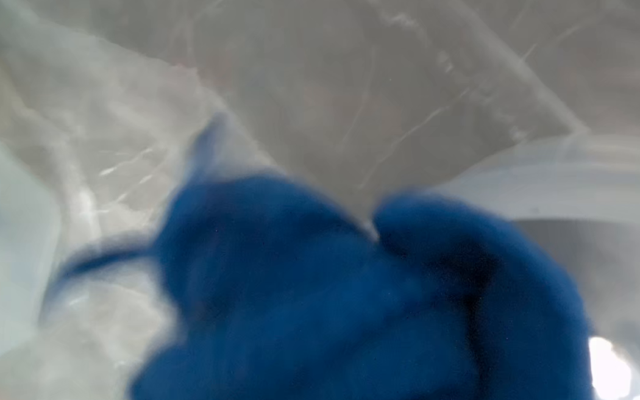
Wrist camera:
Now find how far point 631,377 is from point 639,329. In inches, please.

I'd say 0.7 in.

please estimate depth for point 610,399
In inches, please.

It's roughly 5.6 in from the lens.

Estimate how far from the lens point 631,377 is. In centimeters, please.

Looks like 13.7 cm.

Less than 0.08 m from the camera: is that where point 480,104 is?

no

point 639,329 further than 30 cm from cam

no

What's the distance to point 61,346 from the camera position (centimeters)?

It's about 30.7 cm away.

